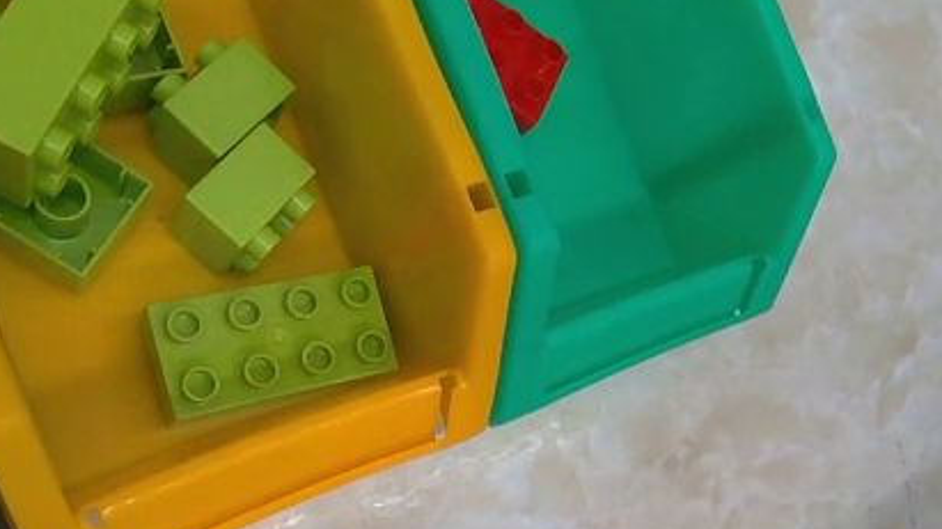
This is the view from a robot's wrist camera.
- estimated width of the lime green lego at <267, 342>: 31 mm
- camera depth of the lime green lego at <267, 342>: 246 mm
- length estimate for the lime green lego at <267, 342>: 63 mm
